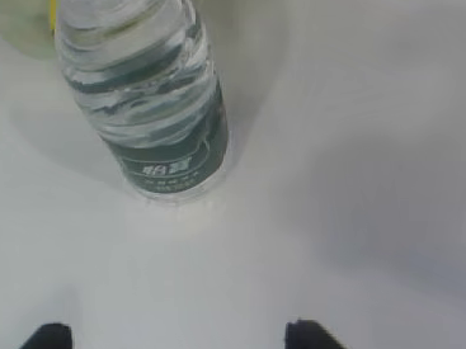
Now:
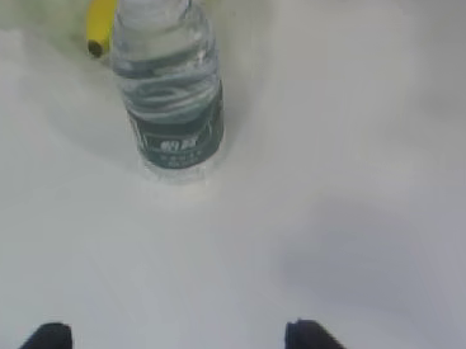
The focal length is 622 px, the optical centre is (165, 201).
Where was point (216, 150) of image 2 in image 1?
[219, 165]
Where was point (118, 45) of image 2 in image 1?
[66, 51]
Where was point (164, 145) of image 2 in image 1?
[147, 170]
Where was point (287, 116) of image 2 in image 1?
[311, 109]
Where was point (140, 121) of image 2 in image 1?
[111, 144]
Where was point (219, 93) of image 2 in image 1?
[216, 98]
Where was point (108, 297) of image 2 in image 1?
out of view
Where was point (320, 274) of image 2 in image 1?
[360, 323]
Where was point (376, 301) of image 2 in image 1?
out of view
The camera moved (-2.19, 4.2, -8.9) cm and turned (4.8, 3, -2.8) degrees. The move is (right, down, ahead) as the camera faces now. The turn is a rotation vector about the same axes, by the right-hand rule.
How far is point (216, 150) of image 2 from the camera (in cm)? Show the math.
In image 1: (219, 165)
Lens distortion: small
Corrected for the turn = (219, 165) rotated by (-4.8, -3, 2.8) degrees = (187, 219)
Parallax in y = 219 - 150 = 69 px
Pixels from centre = 219 - 201 = 18 px
Depth = (focal length × move down - pixels from centre × move ahead) / parallax = (622 × 4.2 - 18 × (-8.9)) / 69 = (2612.4 - (-160.2)) / 69 = 2772.6 / 69 = 40.2 cm
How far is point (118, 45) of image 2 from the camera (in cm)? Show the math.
In image 1: (66, 51)
Lens distortion: small
Corrected for the turn = (66, 51) rotated by (-4.8, -3, 2.8) degrees = (40, 99)
Parallax in x = 40 - 118 = -78 px
Pixels from centre = 40 - 165 = -125 px
Depth = (focal length × move right - pixels from centre × move ahead) / parallax = (622 × (-2.19) - (-125) × (-8.9)) / (-78) = (-1362.18 - 1112.5) / (-78) = -2474.68 / (-78) = 31.7 cm
